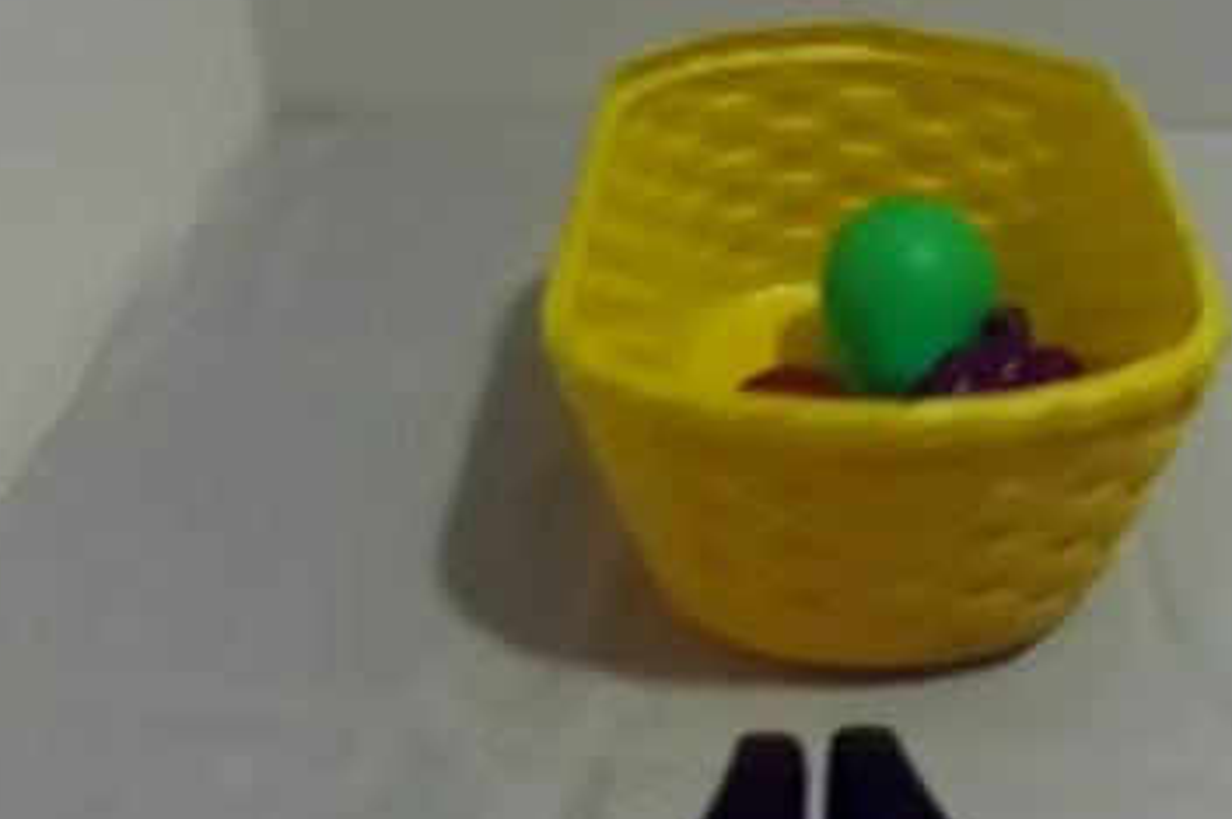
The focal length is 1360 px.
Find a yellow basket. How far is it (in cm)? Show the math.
Location: (869, 533)
Endpoints: (555, 267), (1180, 423)
Span in the image = √((1180 - 555)² + (423 - 267)²) = 644 px
Real span ≈ 17.3 cm
Distance from the camera = focal length · real span / span in the image = 1360 · 17.3 / 644 = 36.5 cm
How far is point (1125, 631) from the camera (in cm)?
41.0
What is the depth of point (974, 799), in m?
0.366
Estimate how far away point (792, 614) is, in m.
0.372
